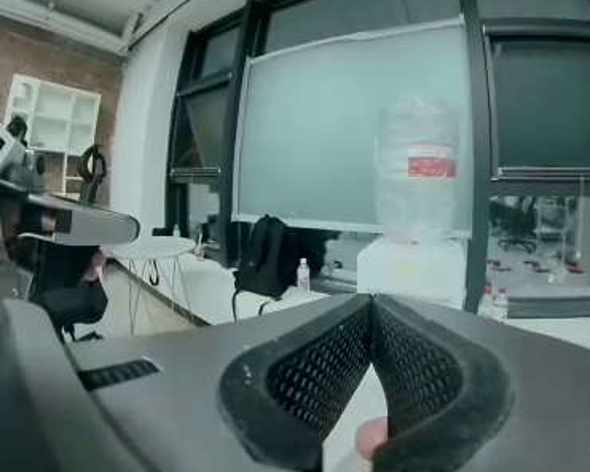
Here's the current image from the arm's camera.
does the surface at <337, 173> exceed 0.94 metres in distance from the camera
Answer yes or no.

yes

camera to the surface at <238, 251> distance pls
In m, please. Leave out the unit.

2.00

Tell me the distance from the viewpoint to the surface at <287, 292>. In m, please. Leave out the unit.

1.53

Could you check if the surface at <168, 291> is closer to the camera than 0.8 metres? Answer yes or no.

no

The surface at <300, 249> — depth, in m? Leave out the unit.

1.66

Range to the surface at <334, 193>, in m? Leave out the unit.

1.42

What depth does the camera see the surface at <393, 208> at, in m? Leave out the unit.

0.64

